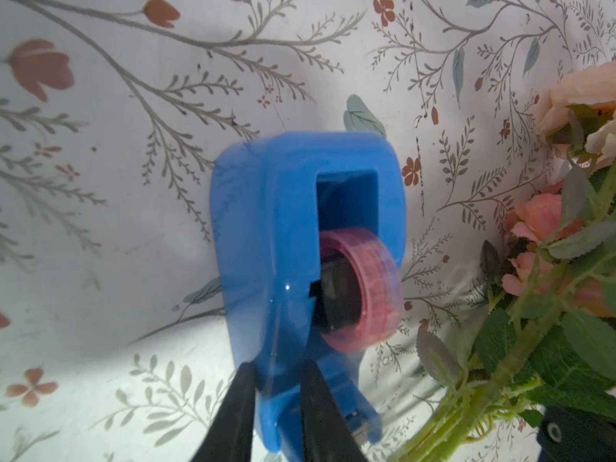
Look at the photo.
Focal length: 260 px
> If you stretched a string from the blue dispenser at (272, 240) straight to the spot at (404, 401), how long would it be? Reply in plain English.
About 16.8 cm, straight-line.
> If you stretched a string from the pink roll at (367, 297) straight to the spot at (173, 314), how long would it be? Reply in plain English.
About 7.2 cm, straight-line.
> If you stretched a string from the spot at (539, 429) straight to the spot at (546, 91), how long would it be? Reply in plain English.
About 23.1 cm, straight-line.
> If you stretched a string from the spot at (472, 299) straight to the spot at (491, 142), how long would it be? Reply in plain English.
About 10.8 cm, straight-line.
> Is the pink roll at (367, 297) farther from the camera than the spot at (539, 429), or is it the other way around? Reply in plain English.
It's the spot at (539, 429).
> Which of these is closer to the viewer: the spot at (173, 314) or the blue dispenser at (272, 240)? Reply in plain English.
Looks like the blue dispenser at (272, 240).
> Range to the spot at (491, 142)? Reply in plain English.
Close to 19.5 cm.
